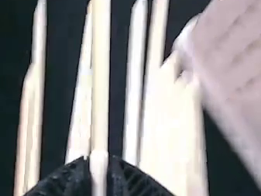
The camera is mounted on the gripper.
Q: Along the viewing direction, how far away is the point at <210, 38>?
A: 23.7 centimetres
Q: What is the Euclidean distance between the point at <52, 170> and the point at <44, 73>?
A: 6.6 centimetres
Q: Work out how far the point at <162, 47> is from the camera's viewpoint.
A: 26.4 centimetres
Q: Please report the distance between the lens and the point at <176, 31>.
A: 27.0 centimetres
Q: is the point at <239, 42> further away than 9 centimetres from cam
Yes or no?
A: yes
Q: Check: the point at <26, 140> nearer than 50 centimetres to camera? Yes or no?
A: yes
